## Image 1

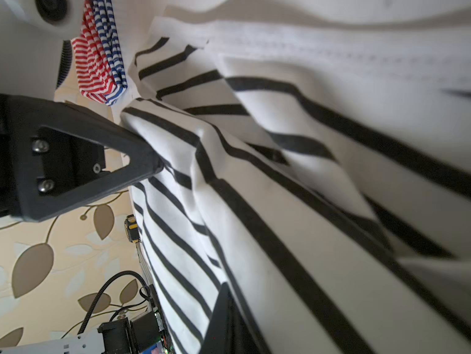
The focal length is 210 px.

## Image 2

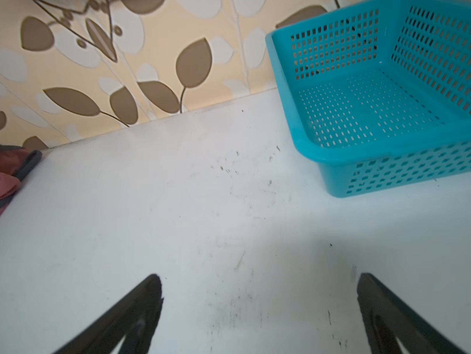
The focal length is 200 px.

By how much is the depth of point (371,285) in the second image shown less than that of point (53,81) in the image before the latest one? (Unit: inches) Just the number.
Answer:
2.6
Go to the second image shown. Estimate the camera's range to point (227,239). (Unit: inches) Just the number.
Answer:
9.6
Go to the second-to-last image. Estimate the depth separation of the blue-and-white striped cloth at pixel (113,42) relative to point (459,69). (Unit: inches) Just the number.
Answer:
10.5
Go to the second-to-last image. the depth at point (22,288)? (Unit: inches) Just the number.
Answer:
22.9
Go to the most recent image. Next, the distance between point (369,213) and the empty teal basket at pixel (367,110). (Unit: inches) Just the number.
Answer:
7.3
